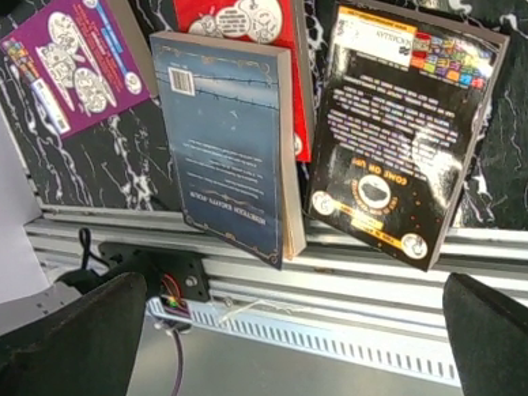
Given the location of the black book at (411, 76), the move that brings the purple-backed book at (82, 56) there in camera terms is 313 millimetres right, 69 millimetres down and 180 millimetres back.
For the blue book at (225, 87) to get to the purple-backed book at (82, 56), it must be dragged across the image to the left.
